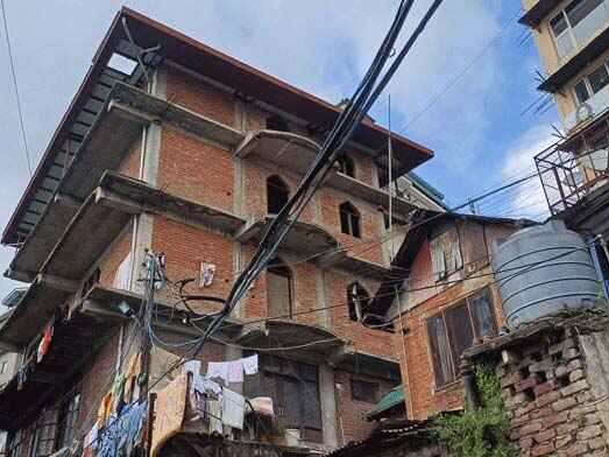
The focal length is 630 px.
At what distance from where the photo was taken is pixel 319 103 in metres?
21.8

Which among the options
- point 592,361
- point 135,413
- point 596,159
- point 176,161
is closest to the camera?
point 592,361

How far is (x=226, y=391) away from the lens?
1275cm

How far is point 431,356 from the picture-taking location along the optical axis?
12.7 metres

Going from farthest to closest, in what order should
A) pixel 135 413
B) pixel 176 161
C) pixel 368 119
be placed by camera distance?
pixel 368 119, pixel 176 161, pixel 135 413

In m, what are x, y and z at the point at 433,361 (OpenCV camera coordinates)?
(2.55, 2.63, 12.57)

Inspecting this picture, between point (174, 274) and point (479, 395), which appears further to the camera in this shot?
point (174, 274)

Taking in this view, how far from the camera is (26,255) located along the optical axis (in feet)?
77.0

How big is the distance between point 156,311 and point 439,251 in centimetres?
704

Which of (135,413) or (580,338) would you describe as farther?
(135,413)

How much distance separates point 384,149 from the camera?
2413 centimetres

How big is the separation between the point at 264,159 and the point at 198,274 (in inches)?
204

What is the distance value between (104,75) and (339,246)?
9.35 m

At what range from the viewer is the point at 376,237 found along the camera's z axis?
22.2 m

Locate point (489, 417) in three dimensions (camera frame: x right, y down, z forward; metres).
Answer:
(2.44, 2.50, 8.40)

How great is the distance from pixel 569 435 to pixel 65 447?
47.6ft

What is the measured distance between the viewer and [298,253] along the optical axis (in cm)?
1956

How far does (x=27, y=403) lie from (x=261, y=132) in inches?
474

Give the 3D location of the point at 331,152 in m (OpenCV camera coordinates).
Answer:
(0.26, -0.75, 6.21)

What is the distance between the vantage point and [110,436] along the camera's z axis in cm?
1279

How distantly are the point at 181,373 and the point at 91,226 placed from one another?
735 cm

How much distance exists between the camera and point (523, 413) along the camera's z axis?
815 centimetres

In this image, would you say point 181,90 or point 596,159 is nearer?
point 596,159
